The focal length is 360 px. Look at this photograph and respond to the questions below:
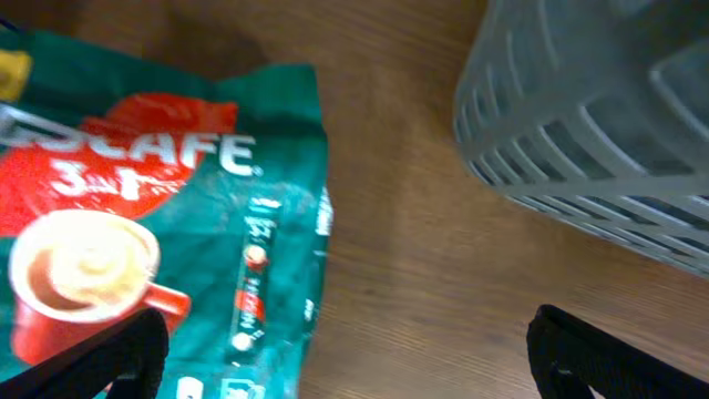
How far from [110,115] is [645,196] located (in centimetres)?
21.2

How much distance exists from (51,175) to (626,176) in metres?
0.21

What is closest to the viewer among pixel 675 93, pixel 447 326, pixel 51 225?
pixel 675 93

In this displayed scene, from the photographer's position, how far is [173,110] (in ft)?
0.60

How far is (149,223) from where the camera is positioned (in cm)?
16.9

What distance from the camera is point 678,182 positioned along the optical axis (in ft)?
0.26

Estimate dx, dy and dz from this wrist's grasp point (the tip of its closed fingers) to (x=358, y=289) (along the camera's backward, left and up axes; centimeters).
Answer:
(-14.5, -0.3, -2.6)

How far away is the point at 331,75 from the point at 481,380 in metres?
0.23

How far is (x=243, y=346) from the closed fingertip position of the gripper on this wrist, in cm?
10.5

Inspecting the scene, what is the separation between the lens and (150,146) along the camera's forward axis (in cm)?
16.3

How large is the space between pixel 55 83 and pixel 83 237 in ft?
0.25

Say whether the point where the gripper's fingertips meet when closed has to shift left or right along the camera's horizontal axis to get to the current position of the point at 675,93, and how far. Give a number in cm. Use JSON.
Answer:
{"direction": "right", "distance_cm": 5.8}

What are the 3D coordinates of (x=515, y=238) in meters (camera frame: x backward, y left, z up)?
(-0.243, -0.108, -0.026)

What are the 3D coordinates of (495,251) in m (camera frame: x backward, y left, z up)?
(-0.242, -0.094, -0.034)

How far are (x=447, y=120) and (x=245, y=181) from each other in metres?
0.14

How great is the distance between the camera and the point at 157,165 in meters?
0.16

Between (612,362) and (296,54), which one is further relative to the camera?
(296,54)

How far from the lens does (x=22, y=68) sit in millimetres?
167

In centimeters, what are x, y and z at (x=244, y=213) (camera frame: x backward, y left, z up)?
(-18.2, 5.6, -0.7)

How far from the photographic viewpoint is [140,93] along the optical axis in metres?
0.18

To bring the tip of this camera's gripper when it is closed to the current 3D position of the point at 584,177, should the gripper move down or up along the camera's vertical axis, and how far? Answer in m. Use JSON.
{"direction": "up", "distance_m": 0.040}

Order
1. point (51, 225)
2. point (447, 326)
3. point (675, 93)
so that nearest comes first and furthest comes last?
point (675, 93) → point (51, 225) → point (447, 326)

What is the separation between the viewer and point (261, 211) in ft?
0.60

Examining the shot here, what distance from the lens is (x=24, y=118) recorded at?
155mm

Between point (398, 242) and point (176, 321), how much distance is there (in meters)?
0.14

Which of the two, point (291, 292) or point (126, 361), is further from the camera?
point (291, 292)
